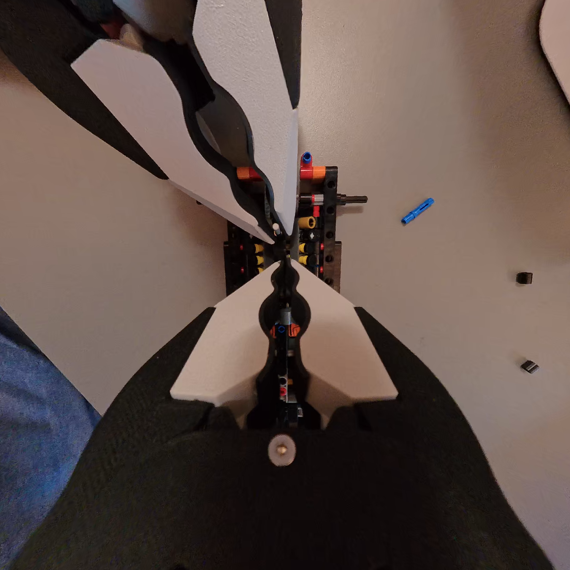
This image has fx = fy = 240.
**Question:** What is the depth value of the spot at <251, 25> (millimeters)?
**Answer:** Close to 75 mm.

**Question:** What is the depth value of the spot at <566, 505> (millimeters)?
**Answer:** Close to 229 mm.

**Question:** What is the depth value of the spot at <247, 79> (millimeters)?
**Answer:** Close to 84 mm.

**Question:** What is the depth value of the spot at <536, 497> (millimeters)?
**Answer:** Close to 228 mm.

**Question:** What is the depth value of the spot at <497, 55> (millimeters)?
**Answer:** Close to 156 mm.

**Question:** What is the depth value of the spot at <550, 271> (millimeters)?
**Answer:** Close to 184 mm.

